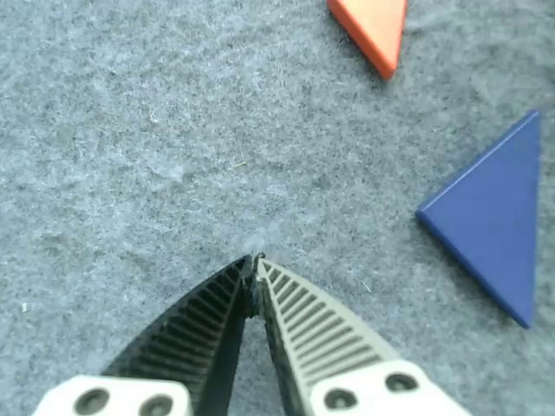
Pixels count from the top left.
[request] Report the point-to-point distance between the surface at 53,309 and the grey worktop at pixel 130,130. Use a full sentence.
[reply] distance from the surface at 53,309 to the grey worktop at pixel 130,130 is roughly 0.070 m
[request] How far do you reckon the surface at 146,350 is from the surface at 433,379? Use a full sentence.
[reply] The real-world distance between the surface at 146,350 and the surface at 433,379 is approximately 0.090 m.
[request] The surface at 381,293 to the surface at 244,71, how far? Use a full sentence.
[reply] The distance separating the surface at 381,293 and the surface at 244,71 is roughly 0.089 m.
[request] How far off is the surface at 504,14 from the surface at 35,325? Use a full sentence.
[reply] As the crow flies, the surface at 35,325 to the surface at 504,14 is 0.194 m.
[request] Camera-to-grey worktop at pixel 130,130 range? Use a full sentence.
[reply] The image puts the grey worktop at pixel 130,130 at a depth of 0.141 m.
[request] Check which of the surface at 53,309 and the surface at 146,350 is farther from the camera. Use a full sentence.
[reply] Of the surface at 53,309 and the surface at 146,350, the one farther from the camera is the surface at 53,309.
